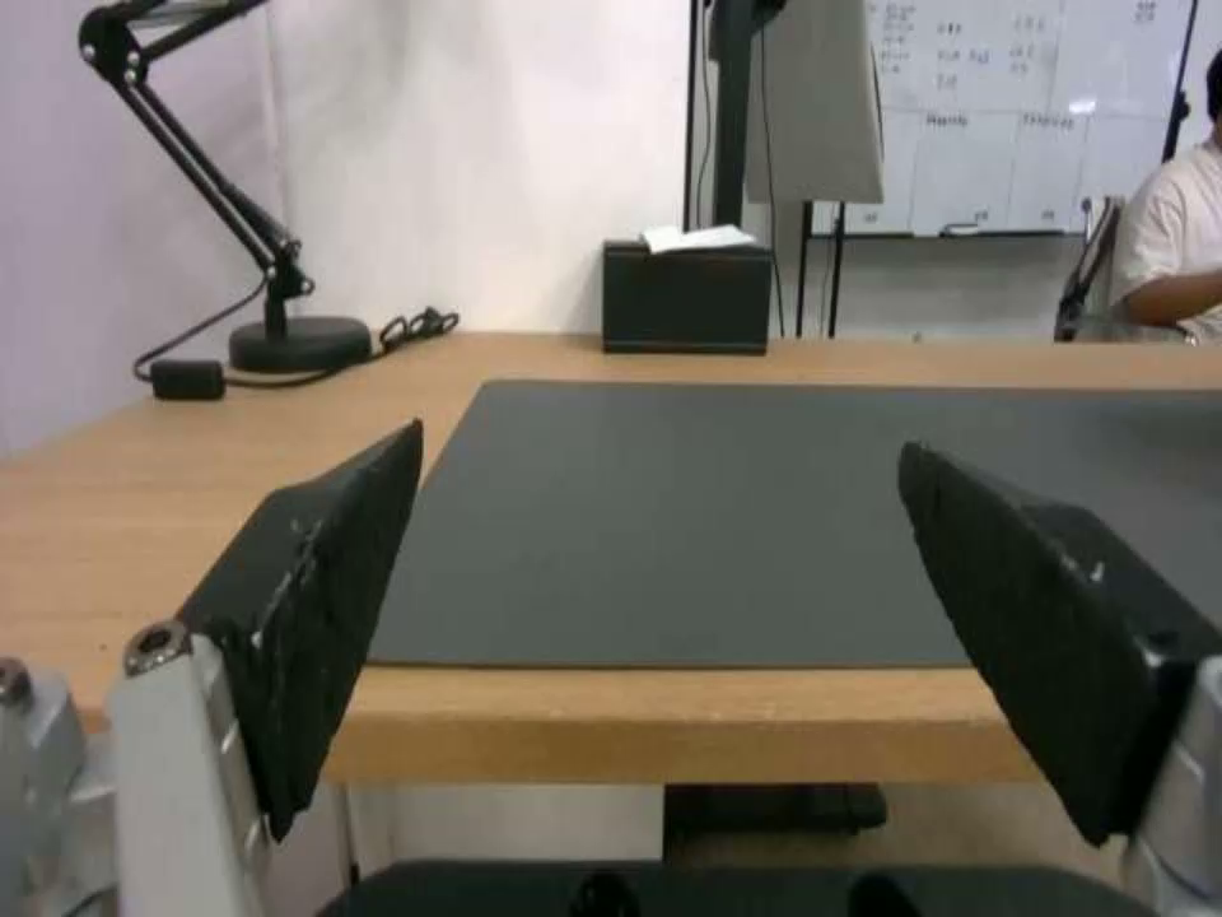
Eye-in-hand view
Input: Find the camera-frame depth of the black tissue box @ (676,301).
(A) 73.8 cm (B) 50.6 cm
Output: A
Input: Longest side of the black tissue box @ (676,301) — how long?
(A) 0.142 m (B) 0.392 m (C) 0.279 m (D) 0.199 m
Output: D
